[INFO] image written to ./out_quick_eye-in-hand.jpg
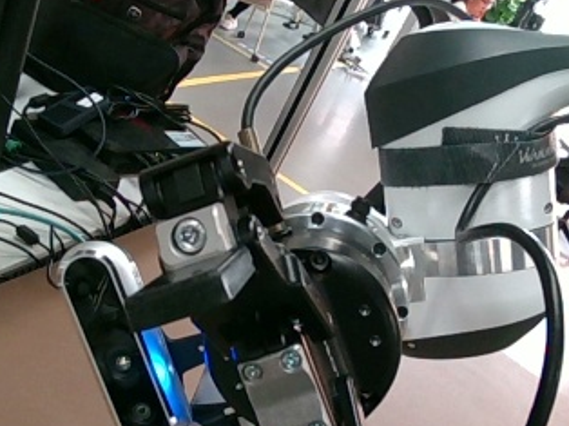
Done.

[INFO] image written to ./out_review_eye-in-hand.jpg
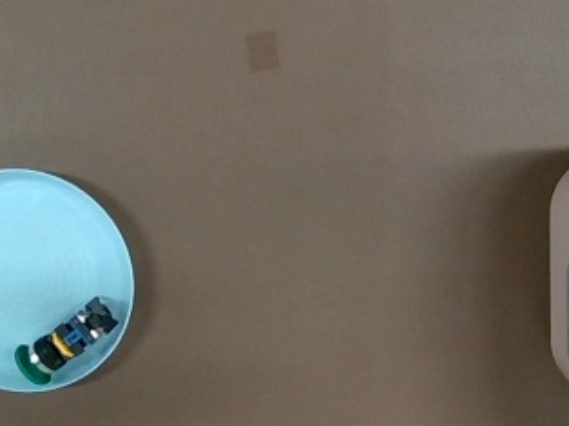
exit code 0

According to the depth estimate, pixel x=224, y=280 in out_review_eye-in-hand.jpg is 58.8 centimetres from the camera.
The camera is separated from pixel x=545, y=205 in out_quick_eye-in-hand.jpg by 37.0 centimetres.
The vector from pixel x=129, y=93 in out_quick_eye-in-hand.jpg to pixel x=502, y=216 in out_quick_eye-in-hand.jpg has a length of 108.2 centimetres.
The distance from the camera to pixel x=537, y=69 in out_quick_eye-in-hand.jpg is 35.7 centimetres.
